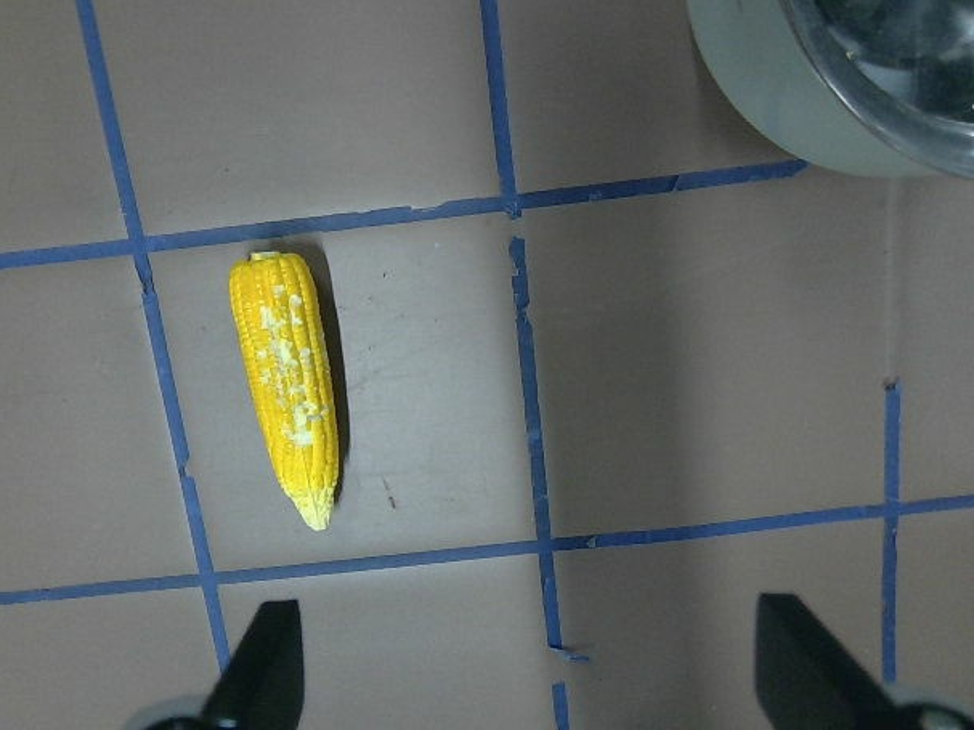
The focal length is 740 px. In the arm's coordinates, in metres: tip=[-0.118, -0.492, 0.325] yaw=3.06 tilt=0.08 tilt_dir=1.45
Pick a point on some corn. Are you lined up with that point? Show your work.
Corn: at (273, 297)
Spot straight below the gripper: (488, 340)
Offset right in the picture ≈ -0.125 m
Offset up in the picture ≈ 0.037 m
Picture right, in the arm's axes = (cos(yaw), sin(yaw)) = (cos(3.06), sin(3.06)) = (-0.997, 0.082)
Picture up, in the arm's axes = (-sin(yaw), cos(yaw)) = (-0.082, -0.997)
Move = offset right · picture right + offset up · picture up = -0.125 · (-0.997, 0.082) + 0.037 · (-0.082, -0.997) = (0.122, -0.047) m
Target = tip + move = (-0.118, -0.492) + (0.122, -0.047) = (0.004, -0.539) m
Length of the move = √(0.122² + (-0.047)²) = 0.131 m
Lined up (within 0.02 m)? 0.131 ≥ 0.02, so no
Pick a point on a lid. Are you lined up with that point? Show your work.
Lid: at (883, 28)
Spot straight below the gripper: (488, 340)
Offset right in the picture ≈ 0.215 m
Offset up in the picture ≈ 0.177 m
Picture right, in the arm's axes = (cos(yaw), sin(yaw)) = (cos(3.06), sin(3.06)) = (-0.997, 0.082)
Picture up, in the arm's axes = (-sin(yaw), cos(yaw)) = (-0.082, -0.997)
Move = offset right · picture right + offset up · picture up = 0.215 · (-0.997, 0.082) + 0.177 · (-0.082, -0.997) = (-0.229, -0.159) m
Target = tip + move = (-0.118, -0.492) + (-0.229, -0.159) = (-0.347, -0.651) m
Length of the move = √((-0.229)² + (-0.159)²) = 0.279 m
Lined up (within 0.02 m)? 0.279 ≥ 0.02, so no
